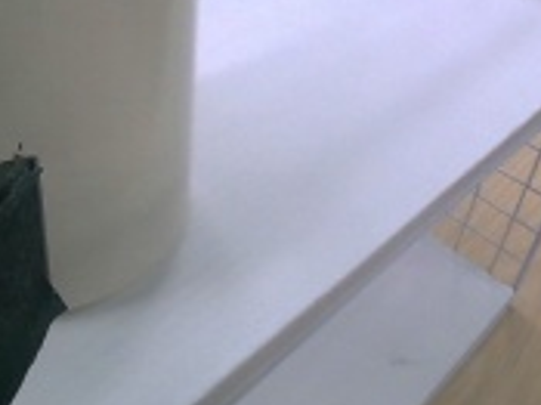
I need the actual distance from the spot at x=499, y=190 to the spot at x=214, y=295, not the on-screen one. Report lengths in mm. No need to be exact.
Around 396 mm.
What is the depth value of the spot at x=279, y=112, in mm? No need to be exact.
Around 219 mm.
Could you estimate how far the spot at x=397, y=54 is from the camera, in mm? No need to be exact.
Around 255 mm.
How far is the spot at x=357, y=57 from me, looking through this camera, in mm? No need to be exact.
Around 251 mm.
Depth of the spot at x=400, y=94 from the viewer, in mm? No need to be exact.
Around 234 mm.
